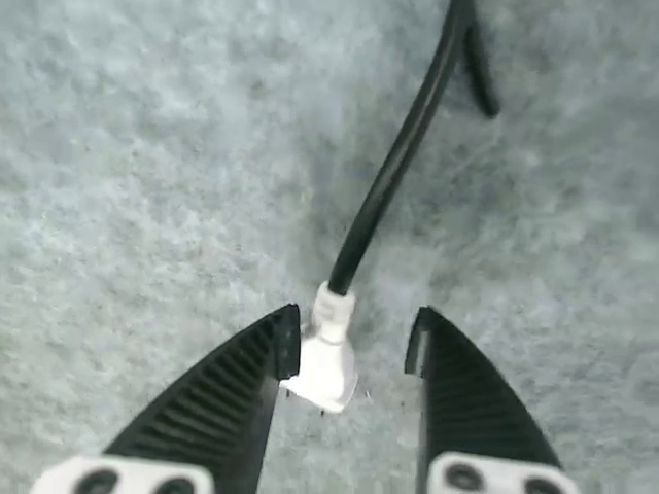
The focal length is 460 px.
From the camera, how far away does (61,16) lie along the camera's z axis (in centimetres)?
9.5

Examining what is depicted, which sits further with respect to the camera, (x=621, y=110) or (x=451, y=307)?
(x=451, y=307)

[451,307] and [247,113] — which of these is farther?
[451,307]

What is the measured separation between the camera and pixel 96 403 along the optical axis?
0.158 m

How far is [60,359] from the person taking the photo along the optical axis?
0.482ft

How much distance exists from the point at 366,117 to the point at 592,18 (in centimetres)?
4.9

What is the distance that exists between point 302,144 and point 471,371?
2.51 inches

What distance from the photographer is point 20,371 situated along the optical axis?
15.0 cm

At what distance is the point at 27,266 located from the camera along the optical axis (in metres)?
0.128

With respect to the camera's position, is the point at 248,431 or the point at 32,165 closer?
the point at 248,431

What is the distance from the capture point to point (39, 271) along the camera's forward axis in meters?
0.129

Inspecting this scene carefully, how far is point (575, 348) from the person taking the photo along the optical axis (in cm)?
14.0

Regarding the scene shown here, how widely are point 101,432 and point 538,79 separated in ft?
0.577

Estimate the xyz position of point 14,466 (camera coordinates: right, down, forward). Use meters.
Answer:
(-0.125, 0.085, 0.177)

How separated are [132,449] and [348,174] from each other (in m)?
0.072

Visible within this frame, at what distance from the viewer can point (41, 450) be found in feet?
0.562

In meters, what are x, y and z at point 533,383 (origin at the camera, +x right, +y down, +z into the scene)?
(0.062, 0.043, 0.149)
